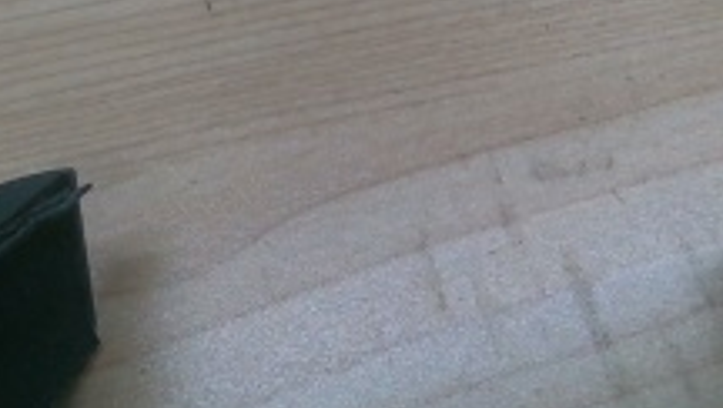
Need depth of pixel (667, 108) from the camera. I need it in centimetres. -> 11.2 centimetres.
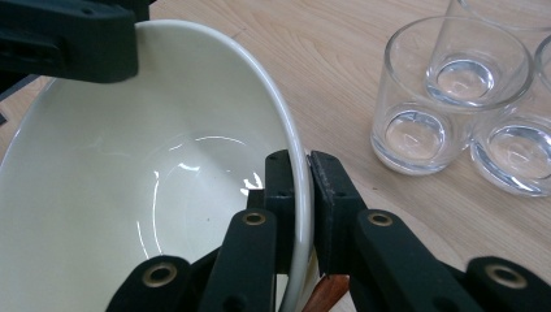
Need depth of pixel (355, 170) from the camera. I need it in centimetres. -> 22.0 centimetres.
